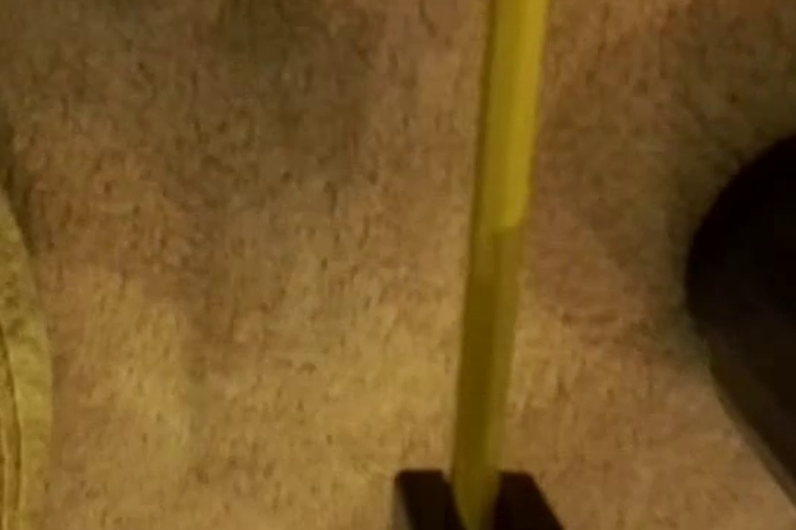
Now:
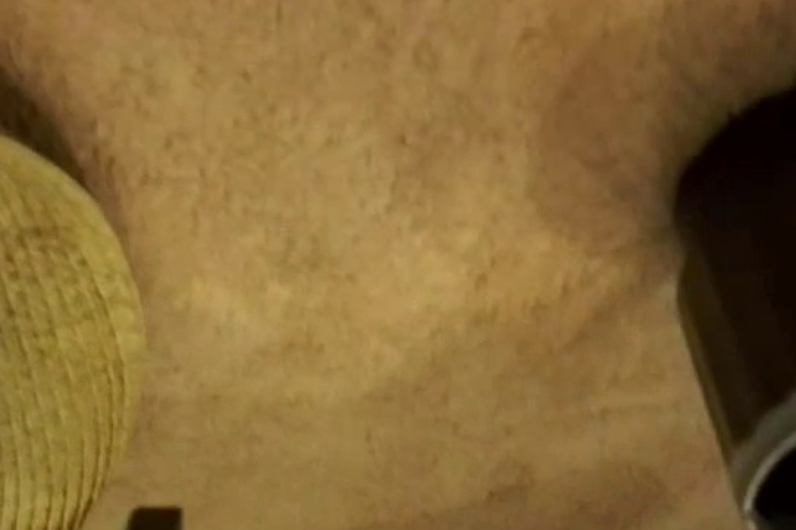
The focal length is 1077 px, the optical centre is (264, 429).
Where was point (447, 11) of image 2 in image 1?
[426, 2]
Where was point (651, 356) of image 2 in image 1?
[660, 494]
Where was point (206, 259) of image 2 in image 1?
[135, 332]
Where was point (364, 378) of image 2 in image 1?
[321, 515]
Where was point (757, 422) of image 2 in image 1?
out of view
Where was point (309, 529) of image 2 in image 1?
out of view
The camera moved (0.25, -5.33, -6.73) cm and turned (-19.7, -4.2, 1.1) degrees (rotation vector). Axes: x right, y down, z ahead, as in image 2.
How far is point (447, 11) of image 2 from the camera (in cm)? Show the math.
Same point in image 1: (426, 2)
Lens distortion: small
Corrected for the turn = (426, 2) rotated by (19.7, 4.2, -1.1) degrees = (543, -536)
Parallax in y = -536 - 11 = -547 px
Pixels from centre = -536 - 429 = -965 px
Depth = (focal length × move down - pixels from centre × move ahead) / parallax = (1077 × (-5.33) - (-965) × (-6.73)) / (-547) = (-5740.41 - 6494.45) / (-547) = -12234.86 / (-547) = 22.4 cm
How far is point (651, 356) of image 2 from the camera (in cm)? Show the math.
Same point in image 1: (660, 494)
Lens distortion: small
Corrected for the turn = (660, 494) rotated by (19.7, 4.2, -1.1) degrees = (769, 102)
Parallax in y = 102 - 356 = -254 px
Pixels from centre = 102 - 429 = -327 px
Depth = (focal length × move down - pixels from centre × move ahead) / parallax = (1077 × (-5.33) - (-327) × (-6.73)) / (-254) = (-5740.41 - 2200.71) / (-254) = -7941.12 / (-254) = 31.3 cm
